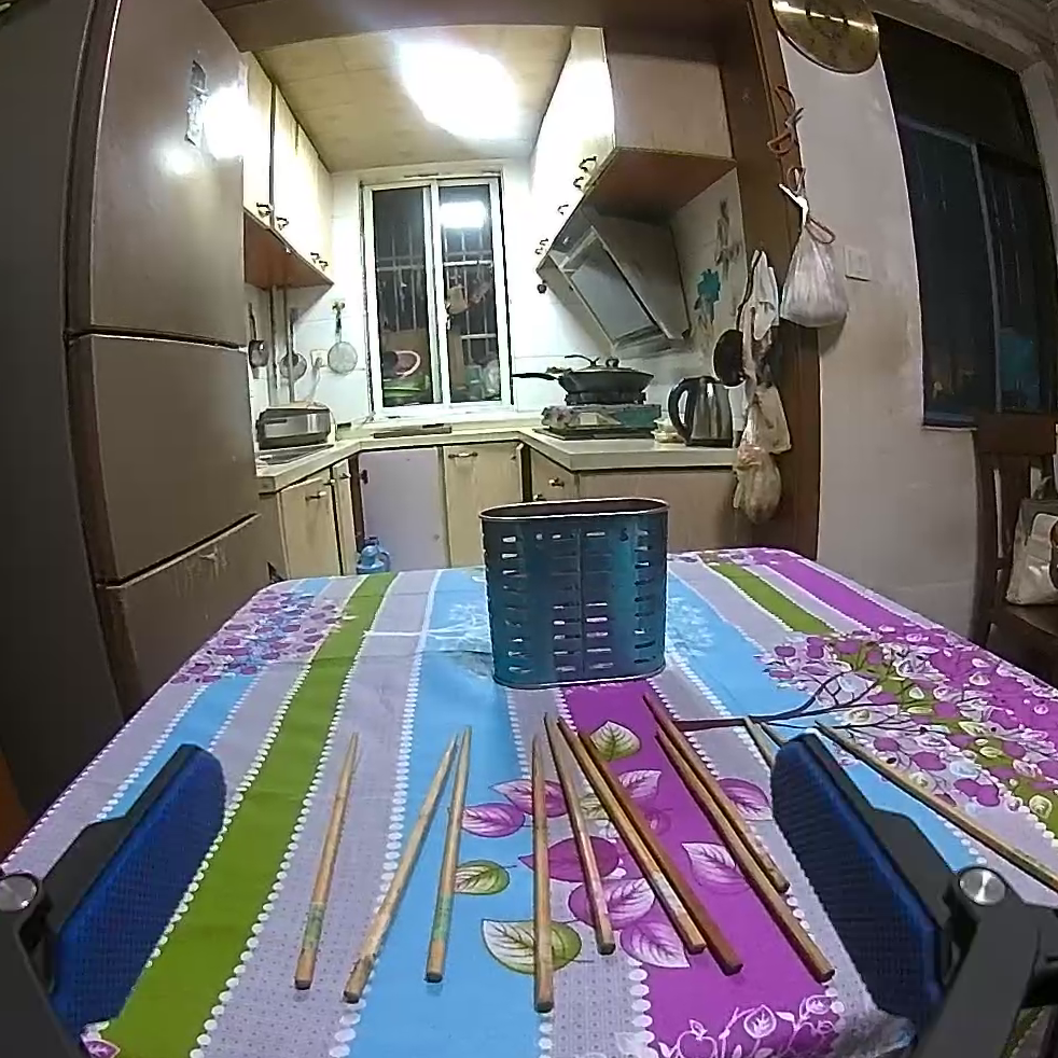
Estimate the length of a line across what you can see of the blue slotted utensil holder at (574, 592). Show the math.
Real span: about 14.7 cm
Edges: (487, 598), (667, 585)
Apparent span = sqrt((667 - 487)^2 + (598 - 585)^2) = 180 px
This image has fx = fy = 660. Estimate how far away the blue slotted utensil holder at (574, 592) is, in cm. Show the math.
Distance from the camera = focal length * real span / apparent span = 660 * 14.7 / 180 = 53.9 cm
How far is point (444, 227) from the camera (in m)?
3.380
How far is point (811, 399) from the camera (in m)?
1.458
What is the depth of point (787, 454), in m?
1.562
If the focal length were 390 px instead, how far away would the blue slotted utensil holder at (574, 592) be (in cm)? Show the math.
Distance from the camera = focal length * real span / apparent span = 390 * 14.7 / 180 = 31.9 cm
